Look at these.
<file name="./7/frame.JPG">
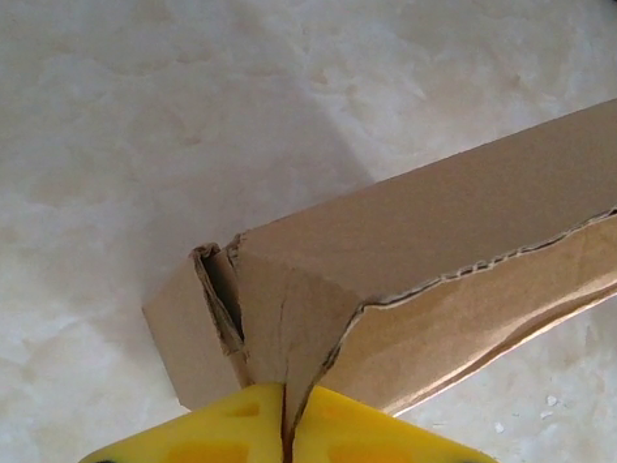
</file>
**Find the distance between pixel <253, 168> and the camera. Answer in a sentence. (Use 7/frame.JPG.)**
From where the picture was taken, pixel <253, 168> is about 10.9 inches away.

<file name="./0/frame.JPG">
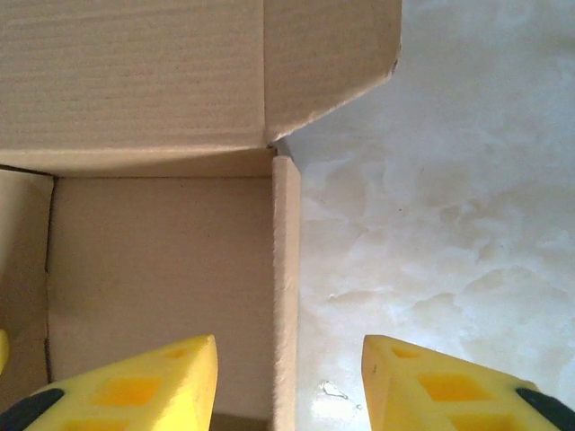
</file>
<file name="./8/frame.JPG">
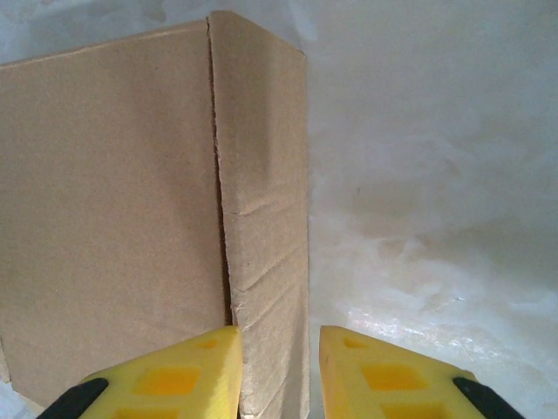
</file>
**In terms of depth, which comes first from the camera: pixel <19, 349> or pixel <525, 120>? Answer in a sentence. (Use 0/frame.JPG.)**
The nearer to the camera, of pixel <19, 349> and pixel <525, 120>, is pixel <525, 120>.

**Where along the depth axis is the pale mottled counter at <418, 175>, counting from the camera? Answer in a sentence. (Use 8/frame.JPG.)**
Seen from the camera, the pale mottled counter at <418, 175> lies at a depth of 4.4 inches.

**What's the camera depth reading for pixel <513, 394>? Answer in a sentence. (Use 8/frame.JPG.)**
The depth of pixel <513, 394> is 4.5 inches.

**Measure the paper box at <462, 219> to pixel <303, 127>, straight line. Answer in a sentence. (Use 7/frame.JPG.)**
Taking depth into account, the paper box at <462, 219> and pixel <303, 127> are 8.2 inches apart.

